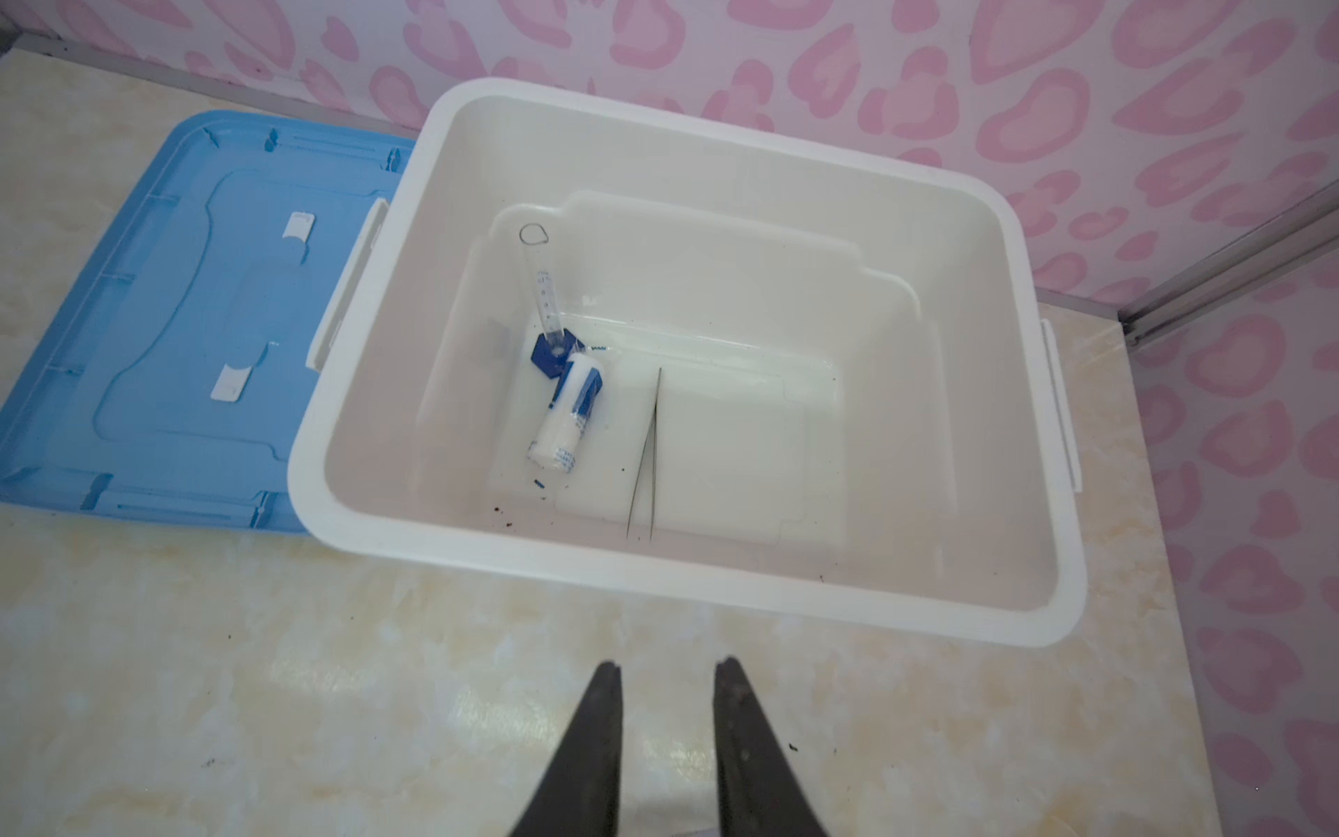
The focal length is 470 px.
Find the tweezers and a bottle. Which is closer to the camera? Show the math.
Tweezers: at (651, 432), depth: about 37.6 cm
Bottle: at (569, 413), depth: about 34.1 cm
Compare the depths: 34.1 < 37.6
Closer to the camera: bottle
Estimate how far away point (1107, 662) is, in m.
0.360
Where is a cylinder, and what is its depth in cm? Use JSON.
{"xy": [545, 290], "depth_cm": 32.4}
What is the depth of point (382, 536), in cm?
17.2
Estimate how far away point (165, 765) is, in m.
0.276
